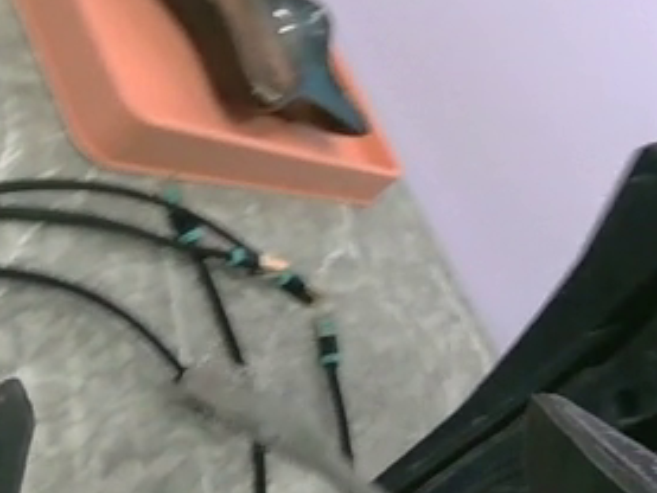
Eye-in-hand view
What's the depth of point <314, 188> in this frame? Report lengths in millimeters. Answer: ~706 millimeters
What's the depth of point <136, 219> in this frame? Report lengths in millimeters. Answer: ~516 millimeters
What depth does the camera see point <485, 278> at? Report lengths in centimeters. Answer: ~90.7 centimeters
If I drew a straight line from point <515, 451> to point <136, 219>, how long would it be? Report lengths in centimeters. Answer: ~32.6 centimeters
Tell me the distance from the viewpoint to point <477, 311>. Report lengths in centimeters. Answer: ~88.8 centimeters
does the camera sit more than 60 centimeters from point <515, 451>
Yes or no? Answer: no
